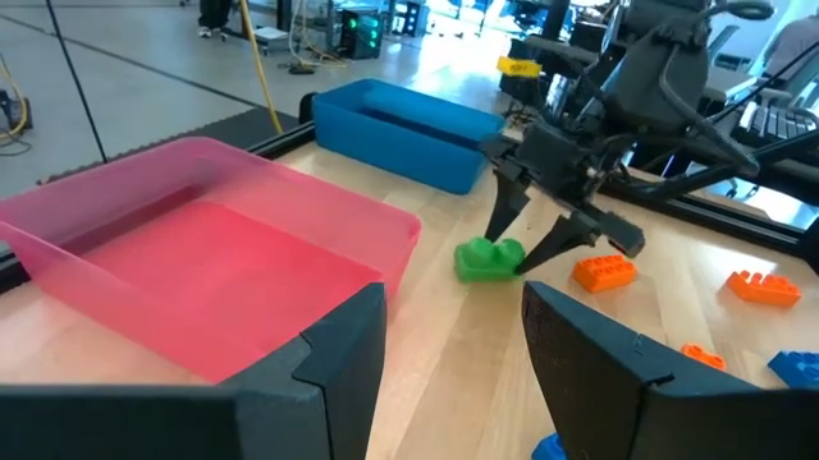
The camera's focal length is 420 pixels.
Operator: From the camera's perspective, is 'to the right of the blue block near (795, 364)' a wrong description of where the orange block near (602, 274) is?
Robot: Yes.
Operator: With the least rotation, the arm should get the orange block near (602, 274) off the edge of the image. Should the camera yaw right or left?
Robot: Left.
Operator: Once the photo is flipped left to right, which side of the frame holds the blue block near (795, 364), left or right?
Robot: Left.
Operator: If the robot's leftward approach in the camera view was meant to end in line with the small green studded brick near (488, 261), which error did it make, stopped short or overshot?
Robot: Overshot.
